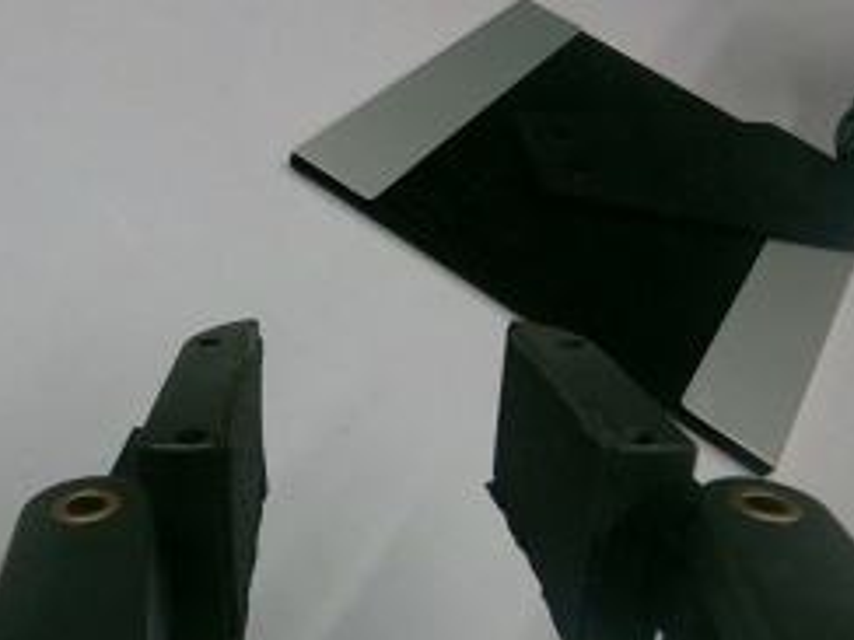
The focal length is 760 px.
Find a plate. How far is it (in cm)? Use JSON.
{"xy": [435, 106], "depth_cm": 26.5}
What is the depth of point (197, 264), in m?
0.20
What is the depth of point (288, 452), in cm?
17.4
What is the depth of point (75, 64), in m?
0.24
